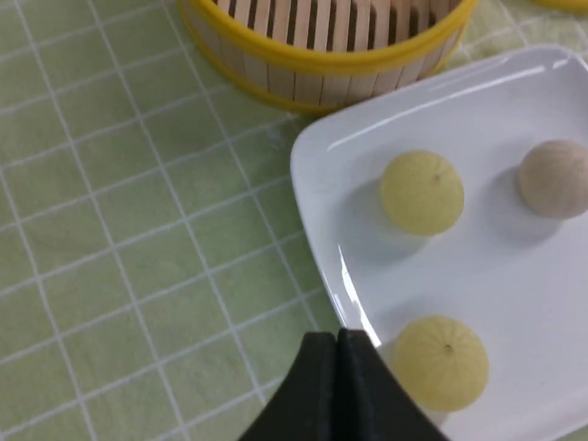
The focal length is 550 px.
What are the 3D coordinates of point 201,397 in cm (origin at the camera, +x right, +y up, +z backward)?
(-5.6, -10.8, -33.9)

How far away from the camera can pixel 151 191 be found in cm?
38.1

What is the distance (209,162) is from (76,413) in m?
0.180

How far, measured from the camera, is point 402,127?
393 millimetres

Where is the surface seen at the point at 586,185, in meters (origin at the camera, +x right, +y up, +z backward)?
(0.184, 0.022, -0.345)

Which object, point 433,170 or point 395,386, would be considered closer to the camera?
point 395,386

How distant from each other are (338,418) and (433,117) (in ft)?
1.091

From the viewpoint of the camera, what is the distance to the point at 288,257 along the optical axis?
1.214 feet

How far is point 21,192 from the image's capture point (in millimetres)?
376

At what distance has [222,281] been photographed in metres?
0.363

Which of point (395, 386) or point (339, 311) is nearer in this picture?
point (395, 386)

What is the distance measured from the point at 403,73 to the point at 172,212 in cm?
18.1

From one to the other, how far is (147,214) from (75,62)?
0.130 meters

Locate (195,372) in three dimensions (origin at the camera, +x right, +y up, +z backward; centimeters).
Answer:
(-6.1, -9.4, -34.4)

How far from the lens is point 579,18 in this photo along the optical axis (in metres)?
0.435

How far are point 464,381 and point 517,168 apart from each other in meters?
0.164

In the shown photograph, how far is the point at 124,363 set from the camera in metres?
0.344

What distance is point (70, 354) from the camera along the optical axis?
13.53 inches

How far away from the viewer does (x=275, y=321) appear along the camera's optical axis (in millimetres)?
356

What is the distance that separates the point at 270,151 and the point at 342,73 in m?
0.079
